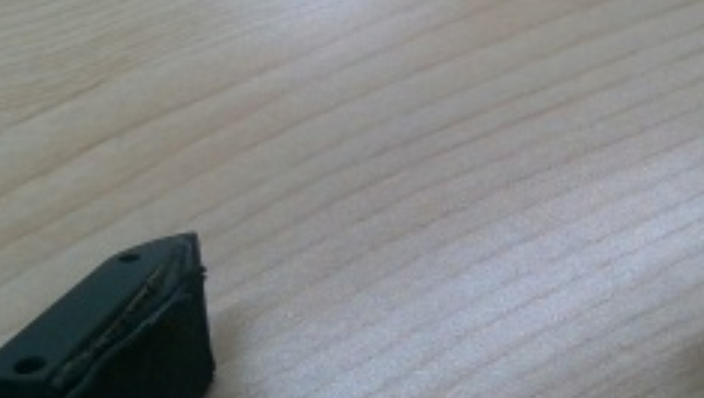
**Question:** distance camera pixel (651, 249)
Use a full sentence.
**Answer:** The estimated depth of pixel (651, 249) from the camera is 10.5 cm.

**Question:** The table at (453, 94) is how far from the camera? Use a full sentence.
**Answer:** Measured from the camera, the table at (453, 94) is 12.5 cm away.

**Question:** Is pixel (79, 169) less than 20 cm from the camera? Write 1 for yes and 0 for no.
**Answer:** 1

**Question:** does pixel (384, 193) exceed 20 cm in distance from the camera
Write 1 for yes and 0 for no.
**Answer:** 0

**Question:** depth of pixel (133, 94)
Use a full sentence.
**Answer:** Pixel (133, 94) is at a depth of 13.1 cm.

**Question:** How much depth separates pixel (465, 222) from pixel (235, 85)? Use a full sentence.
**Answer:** The distance from the camera to pixel (235, 85) exceeds that to pixel (465, 222) by 2.0 cm.

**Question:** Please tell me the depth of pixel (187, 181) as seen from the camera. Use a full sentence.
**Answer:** The camera sees pixel (187, 181) at a depth of 12.0 cm.

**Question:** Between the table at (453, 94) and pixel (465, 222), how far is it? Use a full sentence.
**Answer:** Measured point to point, pixel (465, 222) and the table at (453, 94) are 2.8 cm apart.

